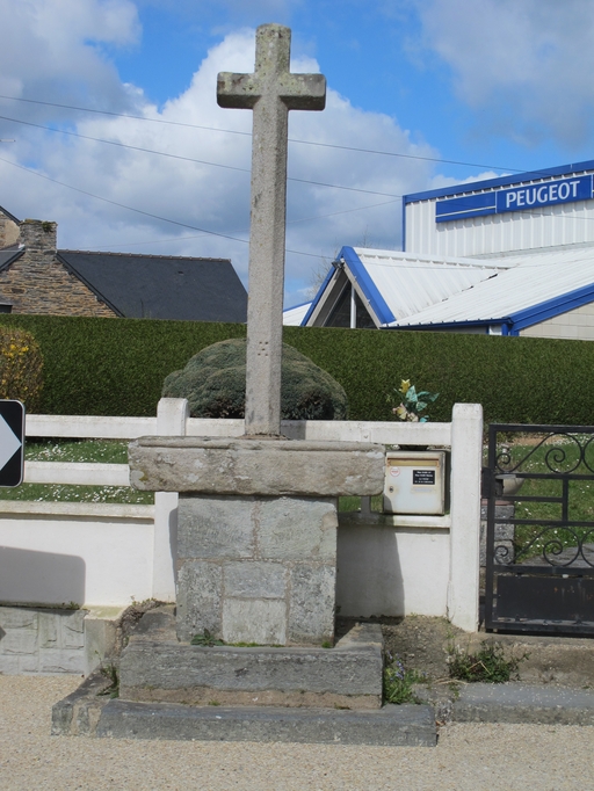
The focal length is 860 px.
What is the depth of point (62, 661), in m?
5.54
